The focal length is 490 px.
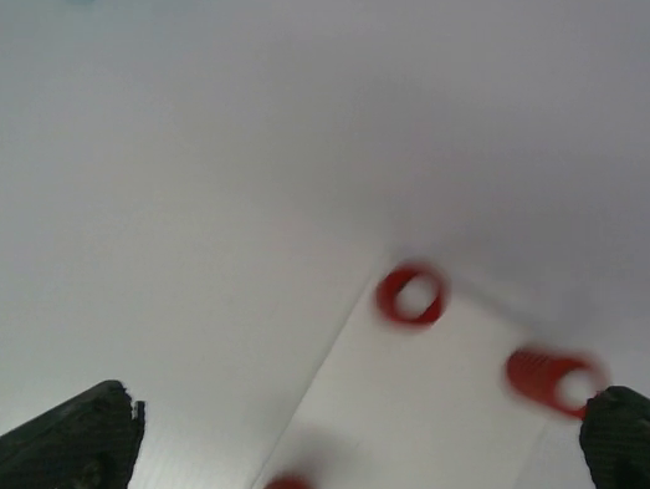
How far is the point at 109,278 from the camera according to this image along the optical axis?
287 millimetres

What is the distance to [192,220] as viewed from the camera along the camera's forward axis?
29.3cm

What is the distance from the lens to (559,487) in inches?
10.47

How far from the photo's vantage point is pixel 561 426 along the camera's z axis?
0.891 feet

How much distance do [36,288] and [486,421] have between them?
26.4 centimetres

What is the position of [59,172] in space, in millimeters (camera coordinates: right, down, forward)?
(-158, -43, 298)

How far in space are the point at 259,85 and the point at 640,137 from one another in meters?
0.250

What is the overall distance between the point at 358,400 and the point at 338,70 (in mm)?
202

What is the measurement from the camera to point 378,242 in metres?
0.291

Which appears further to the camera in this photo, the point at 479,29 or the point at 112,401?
the point at 479,29

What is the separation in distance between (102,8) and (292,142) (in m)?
0.152

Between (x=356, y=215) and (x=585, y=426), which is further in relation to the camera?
(x=356, y=215)

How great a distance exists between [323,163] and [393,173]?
4.3 cm

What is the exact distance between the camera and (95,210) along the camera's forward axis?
0.964 feet

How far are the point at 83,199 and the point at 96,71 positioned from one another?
8.3cm

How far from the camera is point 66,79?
0.309m

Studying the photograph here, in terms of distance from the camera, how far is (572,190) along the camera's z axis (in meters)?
0.298

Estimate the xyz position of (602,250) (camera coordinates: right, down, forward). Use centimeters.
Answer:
(17.2, 0.4, 29.1)

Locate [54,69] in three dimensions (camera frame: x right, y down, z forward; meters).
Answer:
(-0.168, -0.109, 0.310)

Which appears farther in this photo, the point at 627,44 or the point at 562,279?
the point at 627,44

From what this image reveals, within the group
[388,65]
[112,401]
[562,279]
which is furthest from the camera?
[388,65]

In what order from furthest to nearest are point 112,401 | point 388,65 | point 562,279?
point 388,65, point 562,279, point 112,401

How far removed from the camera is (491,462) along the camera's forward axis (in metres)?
0.257
